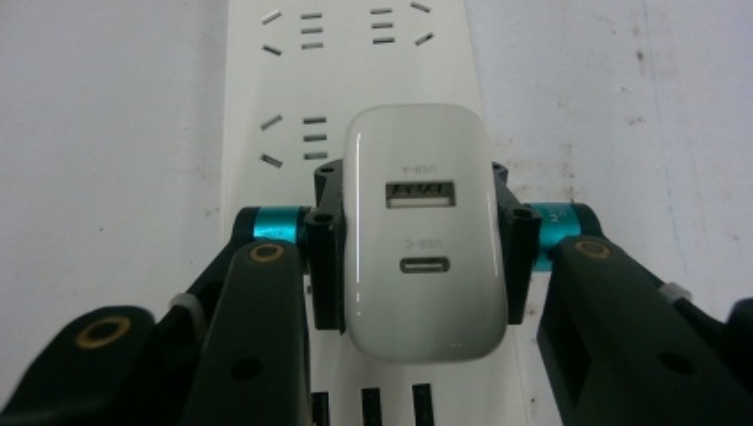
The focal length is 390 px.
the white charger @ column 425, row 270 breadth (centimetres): 3
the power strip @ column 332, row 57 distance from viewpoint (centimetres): 13
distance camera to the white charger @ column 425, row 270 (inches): 3
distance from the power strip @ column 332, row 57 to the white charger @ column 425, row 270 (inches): 3
